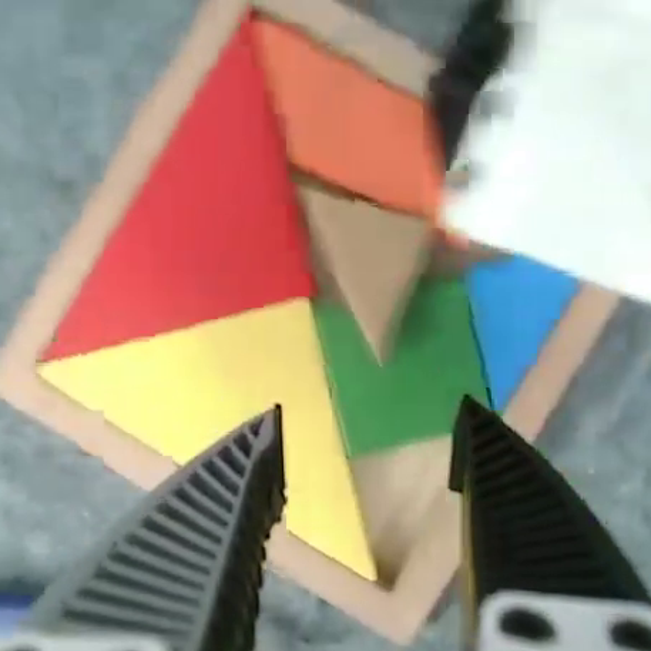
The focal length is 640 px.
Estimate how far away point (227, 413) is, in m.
0.160
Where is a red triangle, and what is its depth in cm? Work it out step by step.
Pixel: (207, 245)
Opposite edges: (143, 188), (312, 288)
Apparent size = sqrt((312 - 143)**2 + (288 - 188)**2) = 196 px
True size ~ 5.0 cm
Distance from the camera = focal length * true size / apparent size = 640 * 5.0 / 196 = 16.3 cm
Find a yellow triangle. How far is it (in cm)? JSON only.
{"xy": [178, 388], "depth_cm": 16.1}
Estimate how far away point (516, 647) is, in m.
0.070
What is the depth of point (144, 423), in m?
0.162
